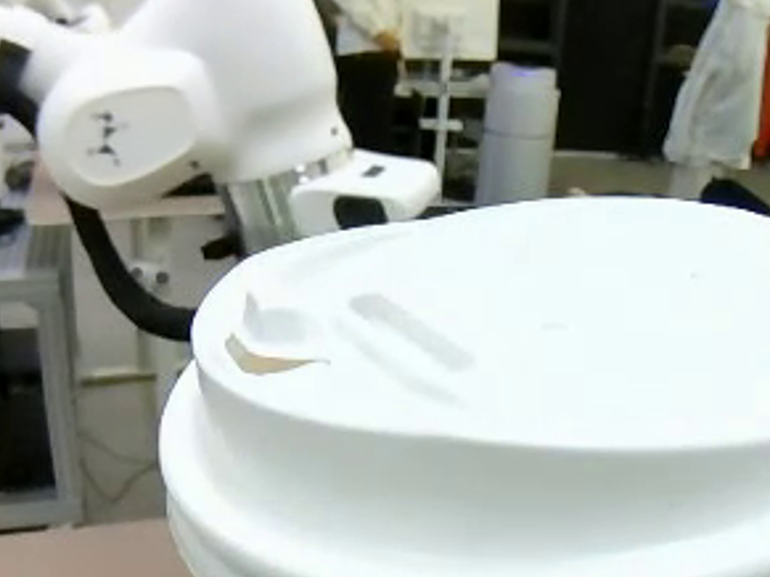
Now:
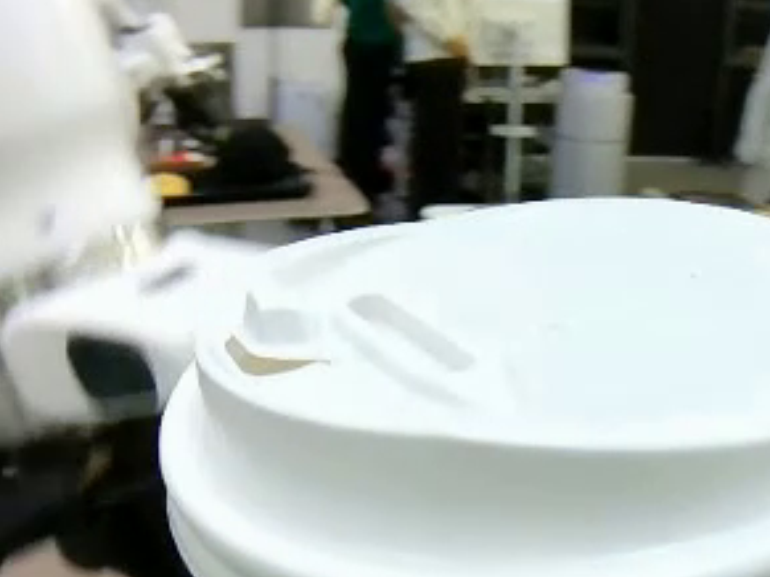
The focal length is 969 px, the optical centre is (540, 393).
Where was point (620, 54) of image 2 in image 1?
[550, 49]
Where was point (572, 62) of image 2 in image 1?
[501, 57]
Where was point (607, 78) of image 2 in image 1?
[536, 73]
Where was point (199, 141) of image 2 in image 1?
hidden
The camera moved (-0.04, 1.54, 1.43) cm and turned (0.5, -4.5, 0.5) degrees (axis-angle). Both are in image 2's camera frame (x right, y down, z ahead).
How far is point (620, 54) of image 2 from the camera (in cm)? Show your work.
Match in image 1: (550, 49)
Lens distortion: too large to triangulate
Depth ≈ 683.8 cm
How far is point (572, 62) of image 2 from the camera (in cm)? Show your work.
Match in image 1: (501, 57)
Lens distortion: too large to triangulate
Depth ≈ 674.2 cm
